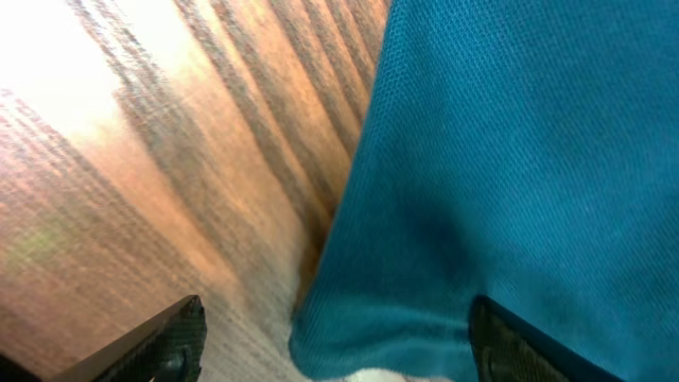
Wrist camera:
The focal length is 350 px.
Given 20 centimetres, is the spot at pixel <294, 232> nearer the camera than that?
Yes

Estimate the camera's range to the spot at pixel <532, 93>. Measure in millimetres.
83 millimetres

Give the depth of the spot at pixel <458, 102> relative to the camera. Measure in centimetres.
8.4 centimetres

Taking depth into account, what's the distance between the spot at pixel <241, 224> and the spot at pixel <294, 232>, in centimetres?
1.5 centimetres

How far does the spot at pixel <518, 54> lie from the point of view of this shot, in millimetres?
79 millimetres

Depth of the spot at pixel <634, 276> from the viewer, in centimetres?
10.3 centimetres

